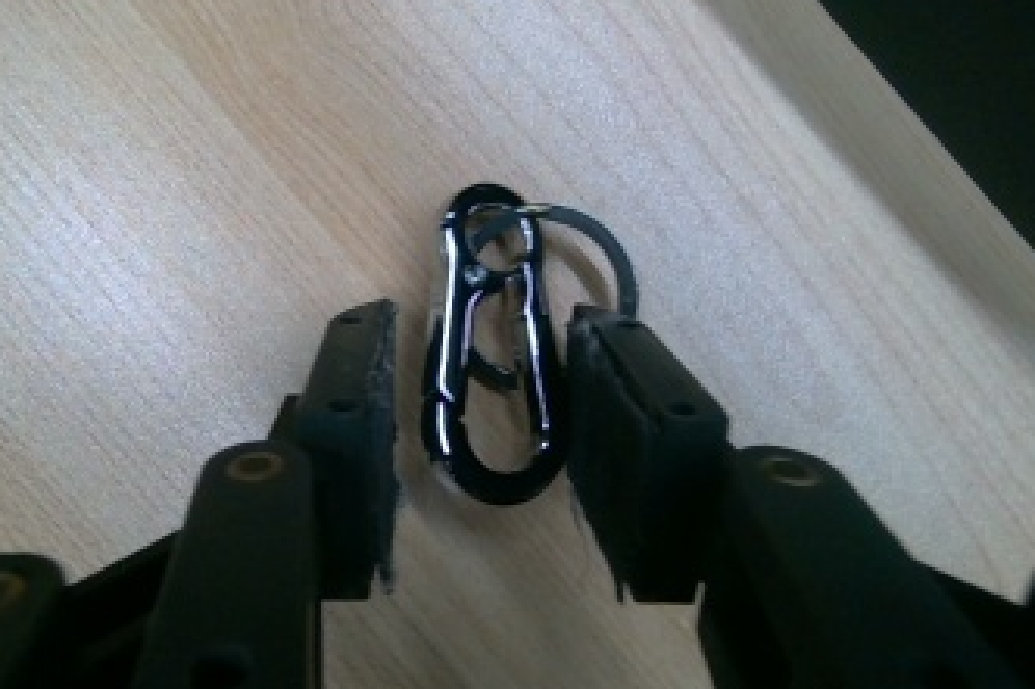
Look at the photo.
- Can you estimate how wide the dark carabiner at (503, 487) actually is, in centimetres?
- Approx. 1.7 cm.
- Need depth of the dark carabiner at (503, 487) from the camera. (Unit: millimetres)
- Approx. 92 mm.
